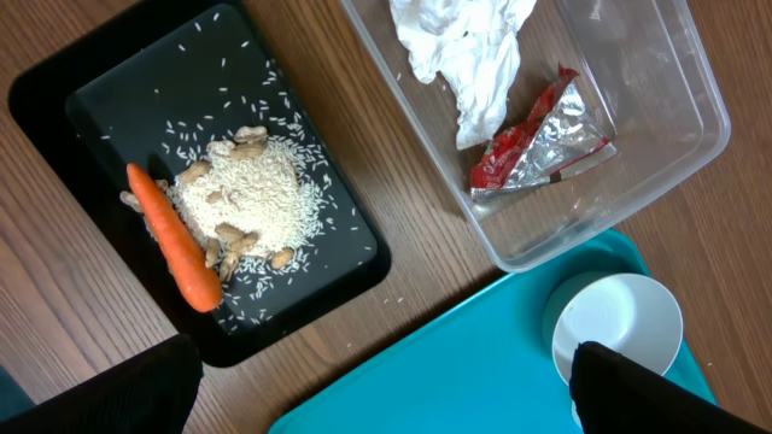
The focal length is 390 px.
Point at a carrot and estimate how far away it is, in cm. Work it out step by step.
Pixel: (197, 279)
Opposite edges: (141, 169), (212, 309)
Size in the image = sqrt((212 - 141)^2 + (309 - 169)^2) = 157 px
True size: about 12.9 cm
Depth = focal length * true size / size in the image = 390 * 12.9 / 157 = 32.0 cm
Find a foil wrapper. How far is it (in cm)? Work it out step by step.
Pixel: (545, 151)
Opposite edges: (472, 171), (588, 111)
Size in the image = sqrt((588 - 472)^2 + (171 - 111)^2) = 131 px
True size: about 10.7 cm
Depth = focal length * true size / size in the image = 390 * 10.7 / 131 = 31.9 cm
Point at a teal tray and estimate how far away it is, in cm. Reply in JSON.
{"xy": [465, 379], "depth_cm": 39.0}
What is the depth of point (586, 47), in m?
0.333
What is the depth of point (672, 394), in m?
0.067
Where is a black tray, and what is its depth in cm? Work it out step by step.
Pixel: (138, 77)
Opposite edges: (106, 24), (291, 332)
Size in the image = sqrt((291 - 106)^2 + (332 - 24)^2) = 359 px
True size: about 27.6 cm
Depth = focal length * true size / size in the image = 390 * 27.6 / 359 = 30.0 cm
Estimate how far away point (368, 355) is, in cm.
38.1
